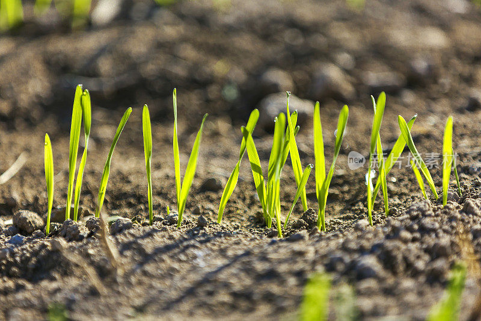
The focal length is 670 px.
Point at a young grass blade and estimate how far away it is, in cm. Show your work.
Location: (73, 146)
Edges: (67, 218), (79, 85)
Apparent size = sqrt((79 - 67)^2 + (218 - 85)^2) = 134 px
Actual size ≈ 6.8 cm
Distance from the camera = focal length * actual size / apparent size = 670 * 6.8 / 134 = 34.0 cm
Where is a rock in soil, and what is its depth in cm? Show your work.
Location: (27, 221)
Edges: (13, 217), (43, 224)
Apparent size = sqrt((43 - 13)^2 + (224 - 217)^2) = 31 px
Actual size ≈ 1.7 cm
Distance from the camera = focal length * actual size / apparent size = 670 * 1.7 / 31 = 36.7 cm
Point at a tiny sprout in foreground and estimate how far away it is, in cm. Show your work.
Location: (190, 164)
Edges: (176, 90), (180, 226)
Apparent size = sqrt((180 - 176)^2 + (226 - 90)^2) = 136 px
Actual size ≈ 6.9 cm
Distance from the camera = focal length * actual size / apparent size = 670 * 6.9 / 136 = 34.0 cm
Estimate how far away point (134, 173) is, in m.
0.428
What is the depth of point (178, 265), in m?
0.310
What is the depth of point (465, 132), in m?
0.424
